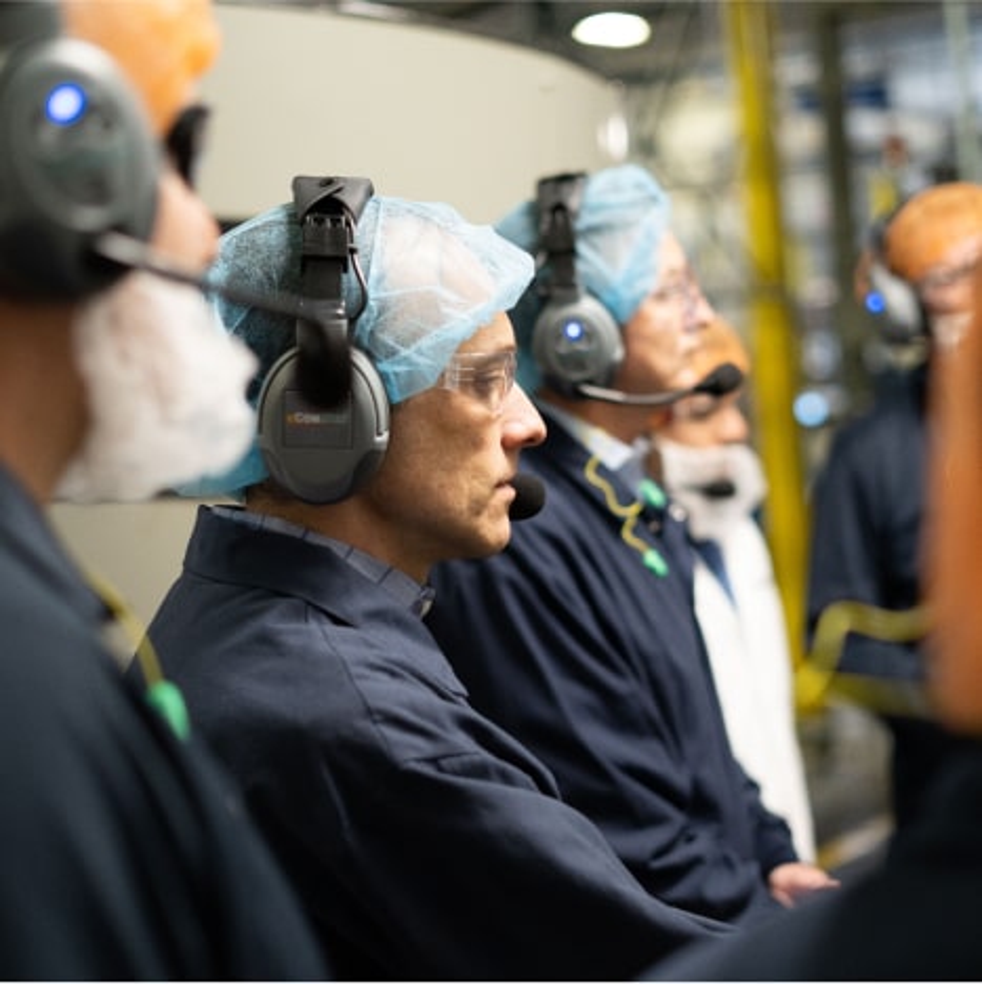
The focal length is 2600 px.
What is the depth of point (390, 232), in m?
1.693
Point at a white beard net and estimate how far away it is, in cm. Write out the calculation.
Position in the image: (156, 392)
Endpoints: (139, 499), (171, 284)
Apparent span = √((171 − 139)² + (499 − 284)²) = 217 px
True span ≈ 10.3 cm
Depth = focal length × true span / apparent span = 2600 × 10.3 / 217 = 123.4 cm
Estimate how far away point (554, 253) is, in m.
2.162
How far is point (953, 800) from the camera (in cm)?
104.1
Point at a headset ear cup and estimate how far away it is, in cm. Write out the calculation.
Position in the image: (322, 434)
Endpoints: (263, 459), (387, 402)
Apparent span = √((387 − 263)² + (459 − 402)²) = 136 px
True span ≈ 8.5 cm
Depth = focal length × true span / apparent span = 2600 × 8.5 / 136 = 162.5 cm
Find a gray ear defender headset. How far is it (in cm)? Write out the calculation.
Position in the image: (322, 362)
Endpoints: (318, 501), (331, 177)
Apparent span = √((331 − 318)² + (501 − 177)²) = 324 px
True span ≈ 20.1 cm
Depth = focal length × true span / apparent span = 2600 × 20.1 / 324 = 161.3 cm
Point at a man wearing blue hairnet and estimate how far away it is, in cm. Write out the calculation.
Position in the image: (364, 652)
Endpoints: (295, 211), (446, 974)
Apparent span = √((446 − 295)² + (974 − 211)²) = 778 px
True span ≈ 46.8 cm
Depth = focal length × true span / apparent span = 2600 × 46.8 / 778 = 156.4 cm
